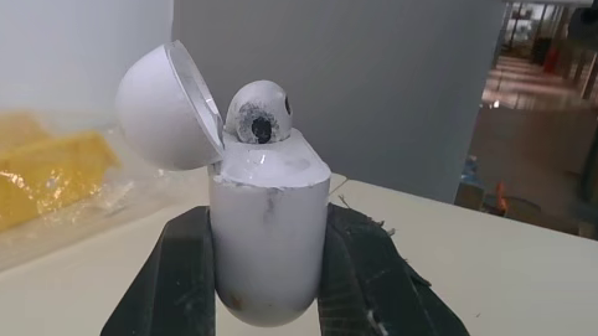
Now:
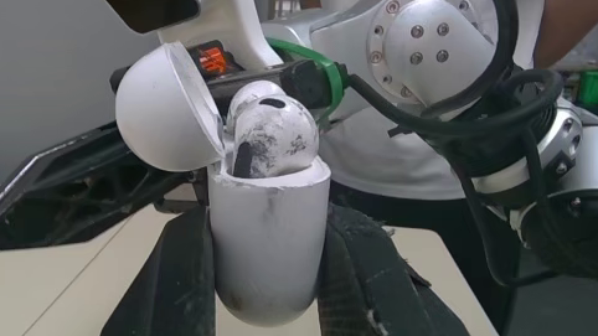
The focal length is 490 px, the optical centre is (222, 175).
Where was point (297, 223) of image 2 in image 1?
moved
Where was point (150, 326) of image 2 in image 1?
on the gripper
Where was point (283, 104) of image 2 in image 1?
moved
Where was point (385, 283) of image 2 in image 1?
on the gripper
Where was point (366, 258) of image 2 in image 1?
on the gripper
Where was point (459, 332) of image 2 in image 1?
on the gripper
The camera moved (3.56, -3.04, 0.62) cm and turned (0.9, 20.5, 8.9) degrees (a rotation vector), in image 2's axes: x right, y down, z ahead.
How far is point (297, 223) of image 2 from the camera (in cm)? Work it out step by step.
Same point in image 1: it moved, so can't triangulate
Depth ≈ 7.7 cm
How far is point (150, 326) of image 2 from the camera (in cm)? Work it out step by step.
Same point in image 1: it moves with the camera, so can't triangulate
Depth ≈ 6.3 cm
